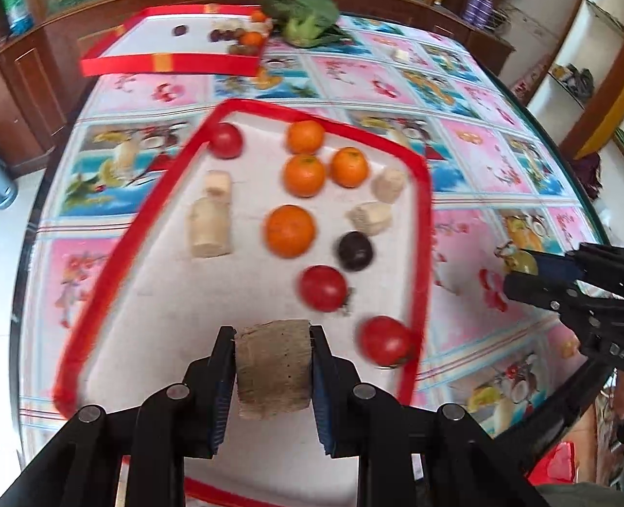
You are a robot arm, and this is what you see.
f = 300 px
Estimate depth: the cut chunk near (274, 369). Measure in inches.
around 3.8 inches
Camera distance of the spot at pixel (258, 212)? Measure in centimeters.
around 22.8 centimeters
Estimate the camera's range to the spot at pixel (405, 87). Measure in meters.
around 0.388 meters
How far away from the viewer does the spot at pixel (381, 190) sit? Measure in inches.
around 9.7 inches
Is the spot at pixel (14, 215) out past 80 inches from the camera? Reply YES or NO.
NO
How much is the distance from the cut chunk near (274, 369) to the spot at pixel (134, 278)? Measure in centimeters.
around 14.1 centimeters
